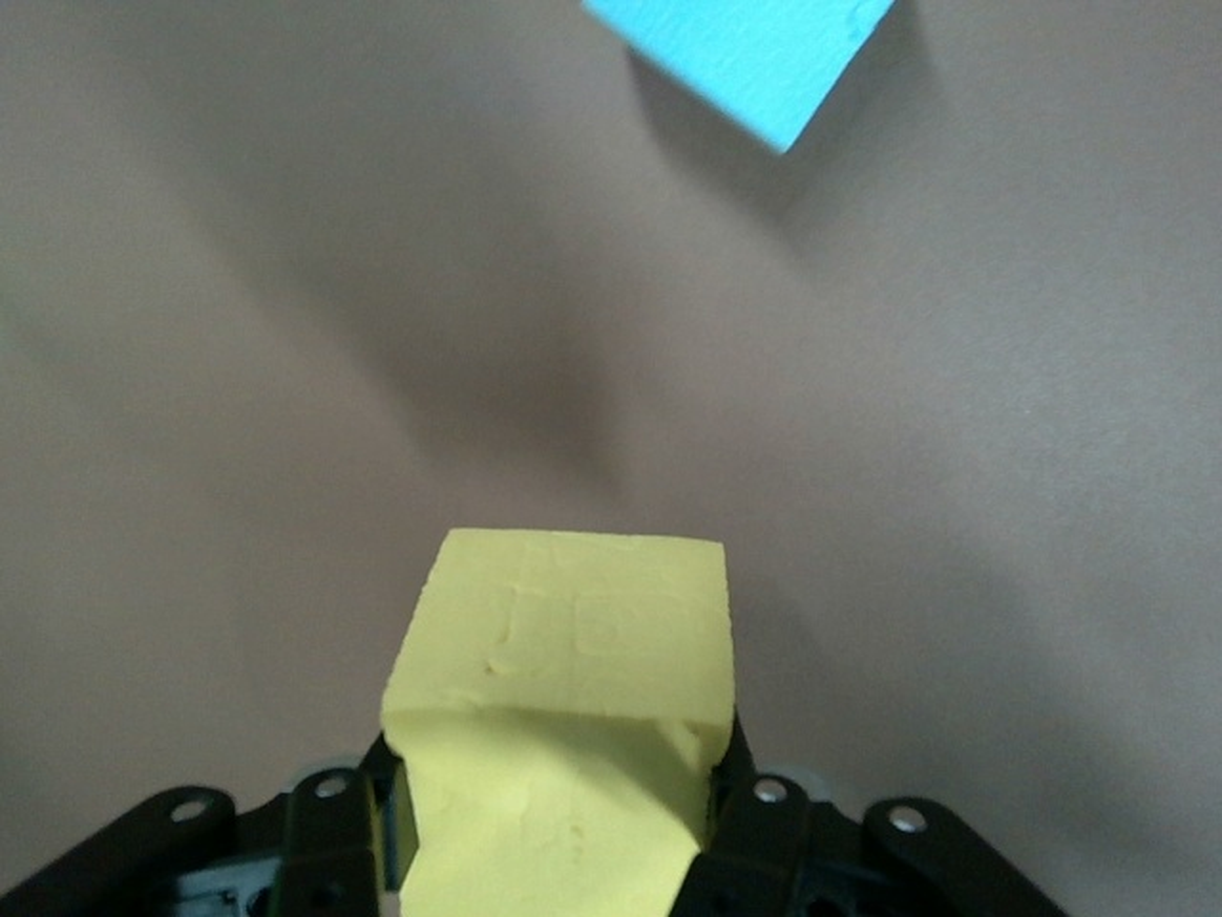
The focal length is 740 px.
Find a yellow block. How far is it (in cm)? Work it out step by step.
Pixel: (558, 705)
Edge pixels: (382, 723), (730, 723)
Apparent span = 730 - 382 = 348 px
Actual span ~ 5.8 cm
Depth = focal length * actual span / apparent span = 740 * 5.8 / 348 = 12.3 cm
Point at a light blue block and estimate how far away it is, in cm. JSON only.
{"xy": [766, 58], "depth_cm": 16.5}
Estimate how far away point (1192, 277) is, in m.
0.218
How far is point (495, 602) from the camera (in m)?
0.142
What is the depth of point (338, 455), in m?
0.294
